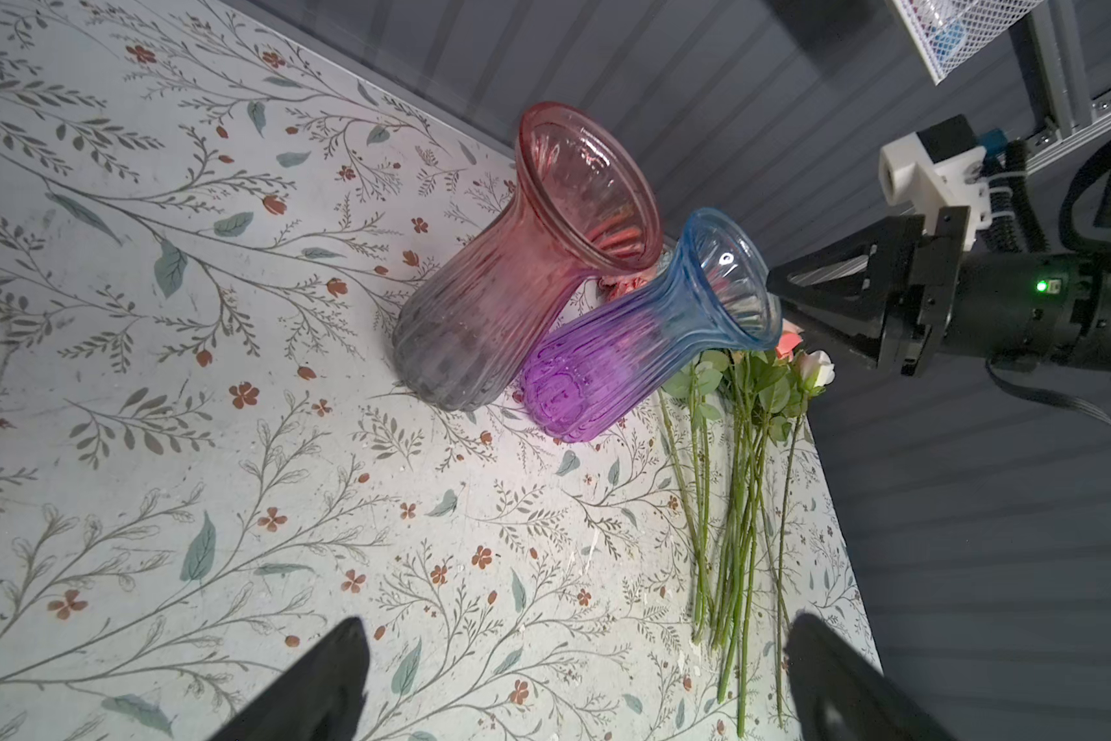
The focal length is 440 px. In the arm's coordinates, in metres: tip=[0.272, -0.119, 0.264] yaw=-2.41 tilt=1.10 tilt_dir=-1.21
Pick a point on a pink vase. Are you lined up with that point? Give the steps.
Pink vase: pixel (479, 328)
Spot straight below the gripper: (336, 650)
Gap right in the image: about 0.025 m
Gap up in the image: about 0.174 m
Image right, in the arm's axes = (cos(yaw), sin(yaw)) = (cos(-2.41), sin(-2.41)) = (-0.744, -0.668)
Image up, in the arm's axes = (-sin(yaw), cos(yaw)) = (0.668, -0.744)
Move = gap right * image right + gap up * image up = 0.025 * (-0.744, -0.668) + 0.174 * (0.668, -0.744) = (0.098, -0.146) m
Target = tip + move = (0.272, -0.119) + (0.098, -0.146) = (0.370, -0.265) m
Length of the move = sqrt(0.098^2 + (-0.146)^2) = 0.176 m
Lined up (within 0.02 m)? 0.176 >= 0.02, so no
